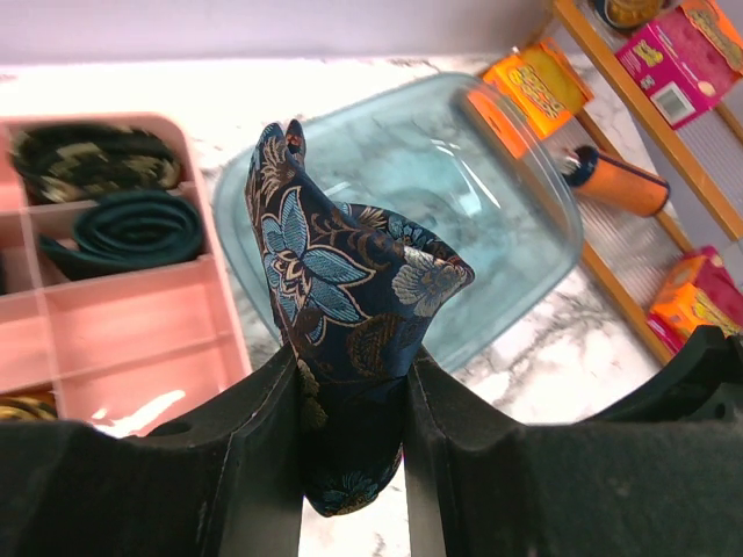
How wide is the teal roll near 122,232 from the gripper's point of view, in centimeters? 6.1 centimeters
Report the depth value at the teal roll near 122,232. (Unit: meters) 0.339 meters
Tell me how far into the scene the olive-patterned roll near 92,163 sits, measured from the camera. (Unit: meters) 0.350 meters
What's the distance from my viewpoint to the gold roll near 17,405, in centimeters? 28.5 centimeters
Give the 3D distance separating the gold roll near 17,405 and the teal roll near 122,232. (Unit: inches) 5.2 inches
